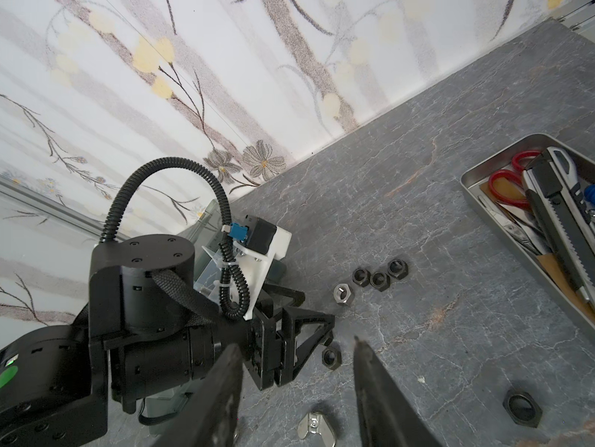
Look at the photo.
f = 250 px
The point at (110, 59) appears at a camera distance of 17.7 in.
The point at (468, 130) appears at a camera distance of 13.4 in.
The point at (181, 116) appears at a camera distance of 20.9 in.
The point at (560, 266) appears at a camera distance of 8.5 in.
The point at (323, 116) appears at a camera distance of 20.2 in.
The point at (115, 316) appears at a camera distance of 7.4 in.
